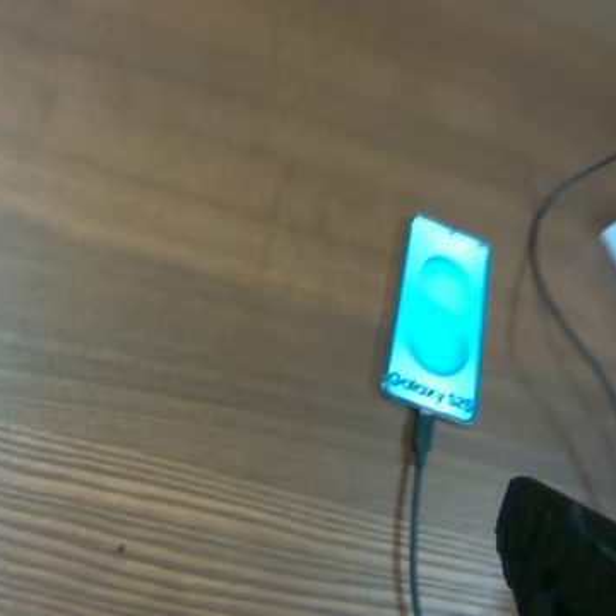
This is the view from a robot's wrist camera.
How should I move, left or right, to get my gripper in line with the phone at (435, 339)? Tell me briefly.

The phone at (435, 339) lies to the gripper's right.

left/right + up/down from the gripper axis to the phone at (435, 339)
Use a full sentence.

The gripper should go 138 mm to the right and 116 mm down.

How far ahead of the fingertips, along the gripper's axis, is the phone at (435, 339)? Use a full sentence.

The forward distance from the fingertips along the gripper's axis to the phone at (435, 339) is 266 mm.

